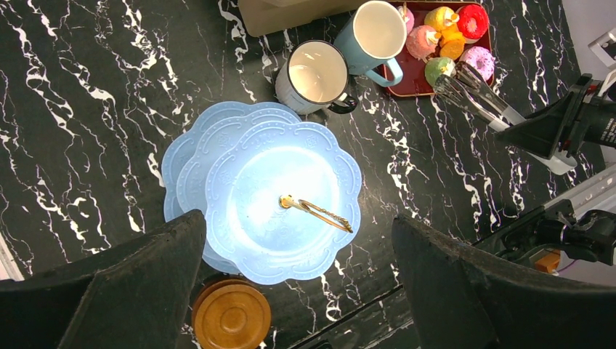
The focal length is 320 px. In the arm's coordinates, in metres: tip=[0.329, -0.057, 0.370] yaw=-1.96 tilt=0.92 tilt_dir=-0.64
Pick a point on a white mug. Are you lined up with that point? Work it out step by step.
White mug: at (313, 75)
Where the gripper would land if lowered vertically: (251, 197)
Offset right in the picture ≈ 0.100 m
Offset up in the picture ≈ 0.156 m
Picture right, in the arm's axes = (cos(yaw), sin(yaw)) = (cos(-1.96), sin(-1.96)) = (-0.379, -0.925)
Picture up, in the arm's axes = (-sin(yaw), cos(yaw)) = (0.925, -0.379)
Move = offset right × picture right + offset up × picture up = 0.100 × (-0.379, -0.925) + 0.156 × (0.925, -0.379) = (0.106, -0.152) m
Target = tip + move = (0.329, -0.057) + (0.106, -0.152) = (0.435, -0.209) m
Length of the move = √(0.106² + (-0.152)²) = 0.185 m
Lined up (within 0.02 m)? 0.185 ≥ 0.02, so no
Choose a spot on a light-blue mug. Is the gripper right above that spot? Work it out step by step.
Light-blue mug: at (370, 39)
Where the gripper would land if lowered vertically: (251, 197)
Offset right in the picture ≈ 0.181 m
Offset up in the picture ≈ 0.210 m
Picture right, in the arm's axes = (cos(yaw), sin(yaw)) = (cos(-1.96), sin(-1.96)) = (-0.379, -0.925)
Picture up, in the arm's axes = (-sin(yaw), cos(yaw)) = (0.925, -0.379)
Move = offset right × picture right + offset up × picture up = 0.181 × (-0.379, -0.925) + 0.210 × (0.925, -0.379) = (0.126, -0.247) m
Target = tip + move = (0.329, -0.057) + (0.126, -0.247) = (0.455, -0.304) m
Length of the move = √(0.126² + (-0.247)²) = 0.277 m
Lined up (within 0.02 m)? 0.277 ≥ 0.02, so no
